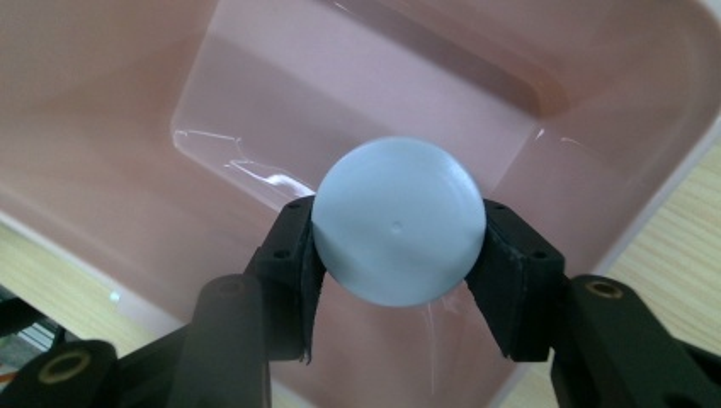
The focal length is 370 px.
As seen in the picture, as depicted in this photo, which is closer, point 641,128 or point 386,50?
point 641,128

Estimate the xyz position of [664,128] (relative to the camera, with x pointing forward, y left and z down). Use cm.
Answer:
(10.6, -8.8, -2.2)

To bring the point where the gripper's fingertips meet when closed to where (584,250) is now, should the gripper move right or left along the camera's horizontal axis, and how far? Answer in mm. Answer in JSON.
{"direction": "right", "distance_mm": 56}

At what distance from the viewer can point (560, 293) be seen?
7.1 centimetres

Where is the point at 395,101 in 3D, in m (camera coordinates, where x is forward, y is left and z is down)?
(0.222, -0.021, -0.062)

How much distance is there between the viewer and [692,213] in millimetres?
211

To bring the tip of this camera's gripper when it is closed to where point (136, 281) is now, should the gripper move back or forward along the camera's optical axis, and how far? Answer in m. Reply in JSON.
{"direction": "forward", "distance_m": 0.021}

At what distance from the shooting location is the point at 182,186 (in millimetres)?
220

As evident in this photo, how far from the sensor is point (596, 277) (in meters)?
0.071

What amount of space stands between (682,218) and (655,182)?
15.9 centimetres

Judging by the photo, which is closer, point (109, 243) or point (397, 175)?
point (397, 175)

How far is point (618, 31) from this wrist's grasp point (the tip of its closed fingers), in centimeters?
10.0

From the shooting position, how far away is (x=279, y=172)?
0.242 m

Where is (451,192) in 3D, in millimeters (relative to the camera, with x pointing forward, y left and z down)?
(82, -20, -2)

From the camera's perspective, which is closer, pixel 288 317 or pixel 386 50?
pixel 288 317

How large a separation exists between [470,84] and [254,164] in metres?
0.144

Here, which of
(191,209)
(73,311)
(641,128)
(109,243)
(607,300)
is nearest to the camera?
(607,300)

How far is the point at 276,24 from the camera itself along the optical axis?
0.737 feet

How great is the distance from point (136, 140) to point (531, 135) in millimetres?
233

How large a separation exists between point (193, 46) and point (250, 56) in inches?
1.47

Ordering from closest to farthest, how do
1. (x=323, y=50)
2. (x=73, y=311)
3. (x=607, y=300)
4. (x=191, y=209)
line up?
(x=607, y=300)
(x=191, y=209)
(x=323, y=50)
(x=73, y=311)

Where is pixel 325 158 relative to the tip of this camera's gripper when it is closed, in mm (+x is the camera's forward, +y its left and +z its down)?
(123, 31, -35)

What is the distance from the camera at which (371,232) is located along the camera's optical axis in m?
0.083

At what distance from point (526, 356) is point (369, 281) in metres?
0.036

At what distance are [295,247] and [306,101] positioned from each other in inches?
6.78

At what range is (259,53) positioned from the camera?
22.9 centimetres

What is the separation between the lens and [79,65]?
0.577 feet
